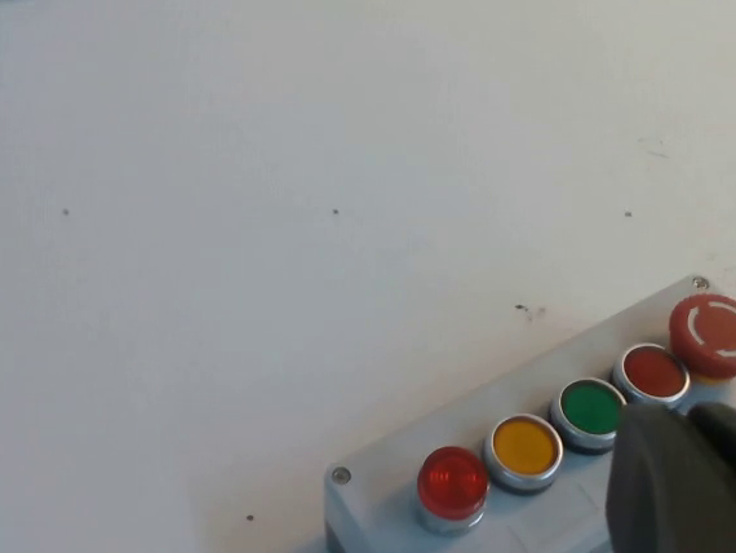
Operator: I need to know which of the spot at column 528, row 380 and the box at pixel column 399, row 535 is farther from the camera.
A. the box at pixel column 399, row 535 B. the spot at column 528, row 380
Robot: B
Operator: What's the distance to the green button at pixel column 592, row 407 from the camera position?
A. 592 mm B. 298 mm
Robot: B
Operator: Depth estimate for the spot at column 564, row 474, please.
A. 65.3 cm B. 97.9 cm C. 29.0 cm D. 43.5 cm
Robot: C
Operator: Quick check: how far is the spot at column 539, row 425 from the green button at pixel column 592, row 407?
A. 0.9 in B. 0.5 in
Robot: A
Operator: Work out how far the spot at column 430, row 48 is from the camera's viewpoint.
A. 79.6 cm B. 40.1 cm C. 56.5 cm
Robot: C
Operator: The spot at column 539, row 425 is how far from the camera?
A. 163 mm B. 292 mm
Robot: B
